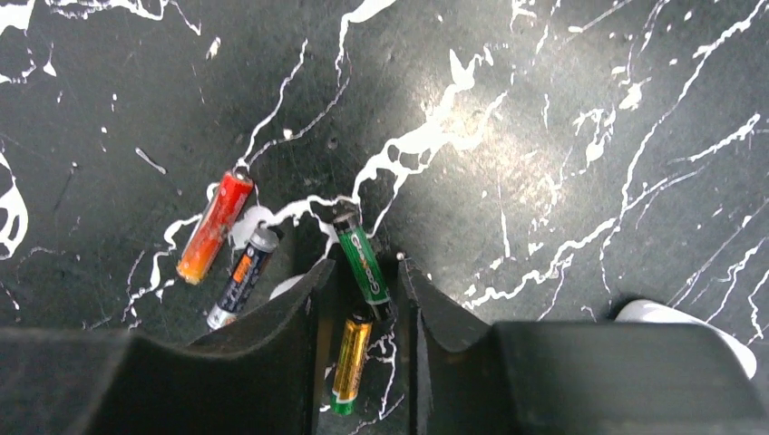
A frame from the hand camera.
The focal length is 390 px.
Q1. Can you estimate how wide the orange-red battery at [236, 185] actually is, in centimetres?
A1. 1.0 centimetres

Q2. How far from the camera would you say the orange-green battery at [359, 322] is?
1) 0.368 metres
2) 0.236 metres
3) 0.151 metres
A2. 3

